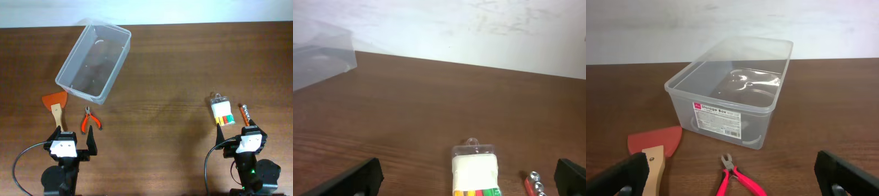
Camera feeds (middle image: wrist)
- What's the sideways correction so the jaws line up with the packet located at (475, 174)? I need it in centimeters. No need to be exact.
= right: 1
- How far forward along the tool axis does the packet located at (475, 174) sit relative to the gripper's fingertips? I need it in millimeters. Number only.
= 108
